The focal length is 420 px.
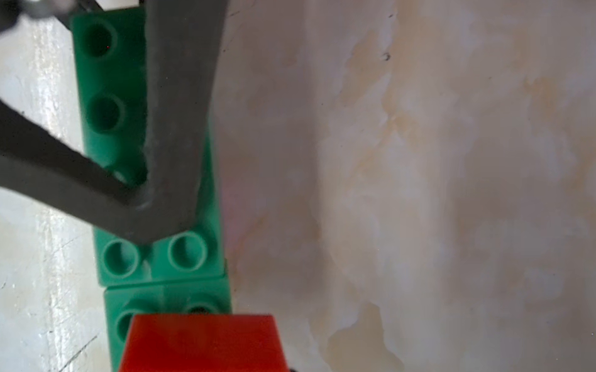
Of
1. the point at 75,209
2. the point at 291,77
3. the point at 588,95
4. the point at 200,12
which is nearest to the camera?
the point at 200,12

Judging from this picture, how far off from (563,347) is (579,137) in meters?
0.08

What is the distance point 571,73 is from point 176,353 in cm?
19.0

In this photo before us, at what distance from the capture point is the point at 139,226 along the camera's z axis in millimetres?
88

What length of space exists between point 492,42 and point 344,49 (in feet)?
0.20

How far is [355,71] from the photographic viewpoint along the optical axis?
181 mm

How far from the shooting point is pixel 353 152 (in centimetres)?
18.5

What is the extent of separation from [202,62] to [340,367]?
164 mm

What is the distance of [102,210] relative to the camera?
0.263ft

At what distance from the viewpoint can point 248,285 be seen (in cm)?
18.2

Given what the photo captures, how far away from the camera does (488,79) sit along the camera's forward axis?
0.628 ft

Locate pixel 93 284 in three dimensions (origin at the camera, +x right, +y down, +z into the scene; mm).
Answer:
(-89, 40, 170)

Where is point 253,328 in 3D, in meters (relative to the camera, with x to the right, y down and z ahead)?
(-0.010, 0.028, 0.091)

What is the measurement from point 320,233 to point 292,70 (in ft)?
0.21

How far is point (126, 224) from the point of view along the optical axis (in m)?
0.09

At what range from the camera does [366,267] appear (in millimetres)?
191

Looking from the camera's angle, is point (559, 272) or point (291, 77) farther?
point (559, 272)

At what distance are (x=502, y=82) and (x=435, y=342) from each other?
0.10 metres

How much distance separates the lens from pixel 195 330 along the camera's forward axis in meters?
0.09

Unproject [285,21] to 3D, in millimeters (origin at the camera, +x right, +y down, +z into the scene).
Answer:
(-6, -63, 174)

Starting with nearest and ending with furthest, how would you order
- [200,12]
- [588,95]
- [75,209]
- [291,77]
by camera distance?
[200,12] < [75,209] < [291,77] < [588,95]

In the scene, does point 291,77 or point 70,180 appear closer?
point 70,180

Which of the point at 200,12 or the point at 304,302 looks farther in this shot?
the point at 304,302
